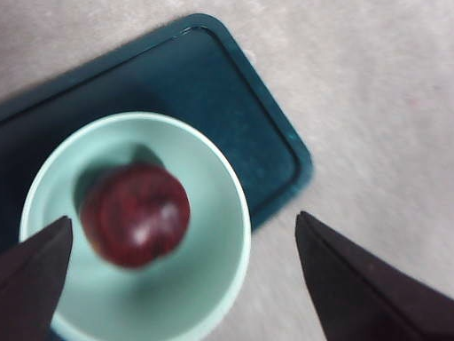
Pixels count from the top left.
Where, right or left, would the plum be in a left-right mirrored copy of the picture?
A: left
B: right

B

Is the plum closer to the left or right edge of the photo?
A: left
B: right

A

